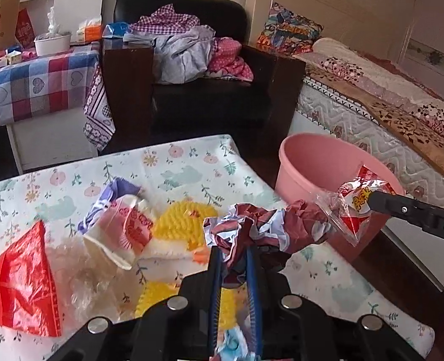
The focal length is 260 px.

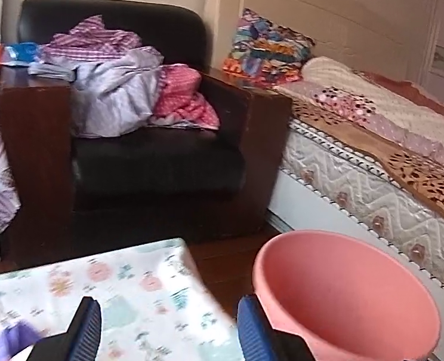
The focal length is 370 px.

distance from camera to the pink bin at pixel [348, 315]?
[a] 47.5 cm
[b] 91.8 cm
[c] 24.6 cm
[a]
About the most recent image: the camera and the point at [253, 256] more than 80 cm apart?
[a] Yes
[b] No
[a]
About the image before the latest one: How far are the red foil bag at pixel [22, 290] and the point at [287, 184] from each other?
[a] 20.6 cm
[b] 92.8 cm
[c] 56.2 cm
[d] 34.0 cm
[d]
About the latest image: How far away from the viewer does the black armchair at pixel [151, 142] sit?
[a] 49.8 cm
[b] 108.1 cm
[b]
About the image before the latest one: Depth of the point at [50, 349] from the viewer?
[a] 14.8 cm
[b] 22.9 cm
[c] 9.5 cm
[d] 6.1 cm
[a]
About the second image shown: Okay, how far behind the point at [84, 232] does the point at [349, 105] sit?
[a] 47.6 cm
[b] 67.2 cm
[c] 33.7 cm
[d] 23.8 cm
[c]
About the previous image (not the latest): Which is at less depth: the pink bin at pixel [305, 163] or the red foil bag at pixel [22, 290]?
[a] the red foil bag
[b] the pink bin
[a]
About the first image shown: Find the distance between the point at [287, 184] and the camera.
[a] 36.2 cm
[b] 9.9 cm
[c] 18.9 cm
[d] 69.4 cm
[a]
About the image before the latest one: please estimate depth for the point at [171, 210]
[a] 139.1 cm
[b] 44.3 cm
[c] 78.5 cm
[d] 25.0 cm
[d]
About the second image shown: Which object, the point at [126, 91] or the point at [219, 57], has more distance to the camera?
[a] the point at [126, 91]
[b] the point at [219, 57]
[b]
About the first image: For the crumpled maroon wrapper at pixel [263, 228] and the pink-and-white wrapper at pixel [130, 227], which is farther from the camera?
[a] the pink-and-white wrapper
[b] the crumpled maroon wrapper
[a]
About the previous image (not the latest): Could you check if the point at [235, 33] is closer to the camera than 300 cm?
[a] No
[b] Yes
[b]
